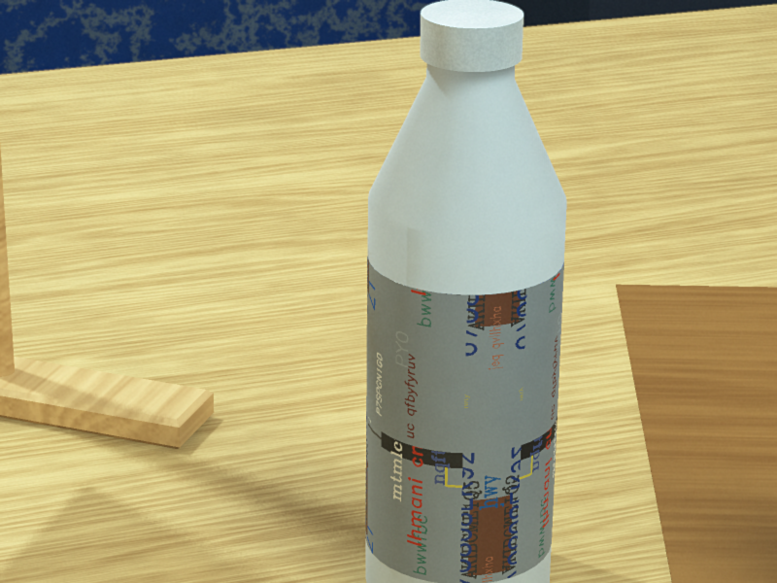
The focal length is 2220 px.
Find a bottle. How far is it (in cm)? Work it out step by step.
Pixel: (463, 319)
Edges: (367, 290), (562, 292)
Apparent span = √((562 − 367)² + (292 − 290)²) = 195 px
Real span ≈ 5.9 cm
Distance from the camera = focal length × real span ÷ apparent span = 2220 × 5.9 ÷ 195 = 67.2 cm
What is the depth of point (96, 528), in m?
0.75
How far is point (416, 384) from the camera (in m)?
0.67
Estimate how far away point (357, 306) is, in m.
0.92
